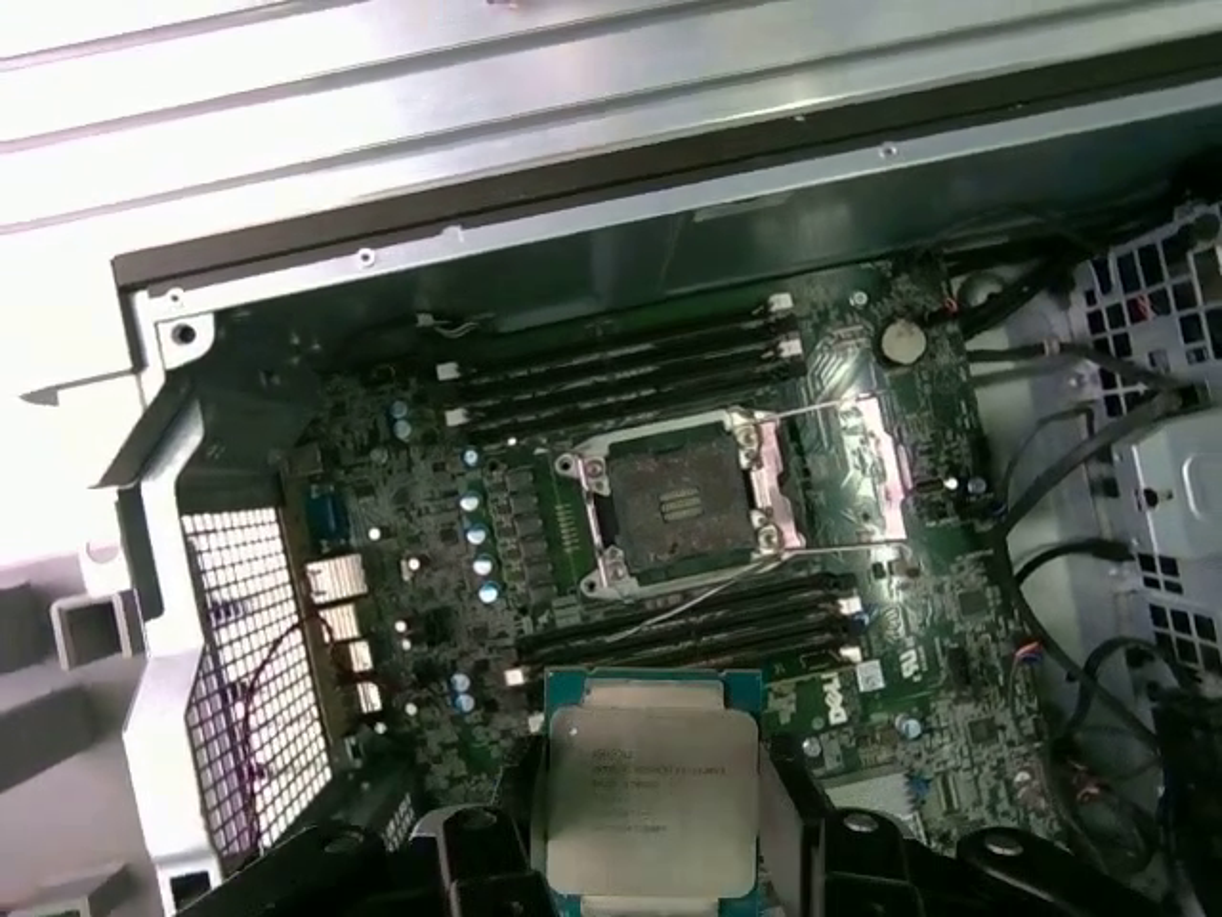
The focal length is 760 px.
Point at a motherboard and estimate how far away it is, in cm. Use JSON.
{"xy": [728, 478], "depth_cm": 34.1}
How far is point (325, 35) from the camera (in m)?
0.194
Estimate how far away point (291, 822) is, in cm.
26.1
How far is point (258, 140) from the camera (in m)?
0.193
